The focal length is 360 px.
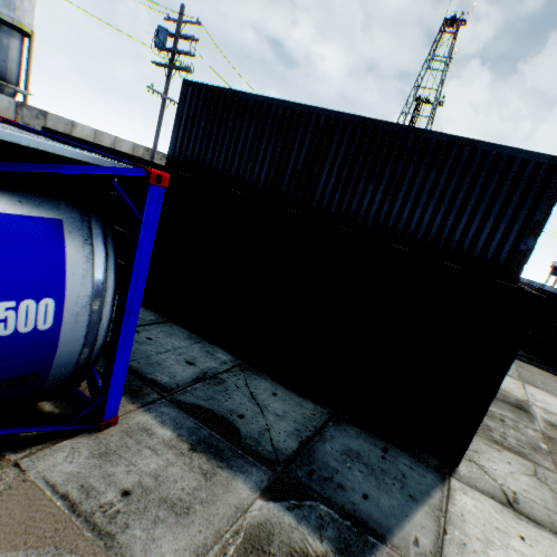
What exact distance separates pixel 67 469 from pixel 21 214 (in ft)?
8.15

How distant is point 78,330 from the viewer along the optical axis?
11.6 feet

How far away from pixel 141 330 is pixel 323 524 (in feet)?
15.8

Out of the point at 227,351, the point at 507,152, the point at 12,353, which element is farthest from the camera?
the point at 507,152

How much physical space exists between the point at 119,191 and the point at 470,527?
566 cm

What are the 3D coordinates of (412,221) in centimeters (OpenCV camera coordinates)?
(368, -153, 971)

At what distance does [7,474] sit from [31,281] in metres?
1.90

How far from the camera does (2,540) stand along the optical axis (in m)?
2.79

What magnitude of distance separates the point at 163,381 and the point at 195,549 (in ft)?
9.15

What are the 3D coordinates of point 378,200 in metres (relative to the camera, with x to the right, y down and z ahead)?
(2.87, -2.17, 10.14)

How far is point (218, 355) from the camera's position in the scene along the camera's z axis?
6.90 meters

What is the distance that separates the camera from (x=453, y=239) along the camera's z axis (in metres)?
9.21

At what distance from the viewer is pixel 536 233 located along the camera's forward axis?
8.27 metres

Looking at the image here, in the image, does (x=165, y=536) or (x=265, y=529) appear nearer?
(x=165, y=536)

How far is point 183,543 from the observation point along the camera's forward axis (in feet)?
10.2

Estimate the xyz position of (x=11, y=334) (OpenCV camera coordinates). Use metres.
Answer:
(-2.17, 0.47, 3.03)

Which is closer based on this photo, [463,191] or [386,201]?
[463,191]

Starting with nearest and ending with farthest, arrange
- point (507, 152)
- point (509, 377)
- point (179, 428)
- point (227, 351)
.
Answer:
1. point (179, 428)
2. point (227, 351)
3. point (507, 152)
4. point (509, 377)

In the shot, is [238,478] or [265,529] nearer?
[265,529]

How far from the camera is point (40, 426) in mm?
3744

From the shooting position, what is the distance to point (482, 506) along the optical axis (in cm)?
469

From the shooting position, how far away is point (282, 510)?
12.3ft

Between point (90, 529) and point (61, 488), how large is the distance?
56 cm
